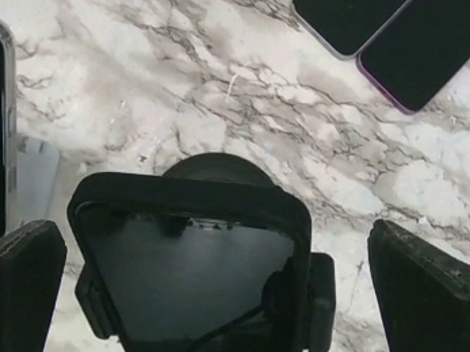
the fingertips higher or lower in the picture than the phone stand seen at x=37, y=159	lower
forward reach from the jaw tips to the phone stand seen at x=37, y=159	17.9 centimetres
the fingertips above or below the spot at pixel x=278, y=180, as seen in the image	below
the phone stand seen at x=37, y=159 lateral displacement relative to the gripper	14.0 centimetres left
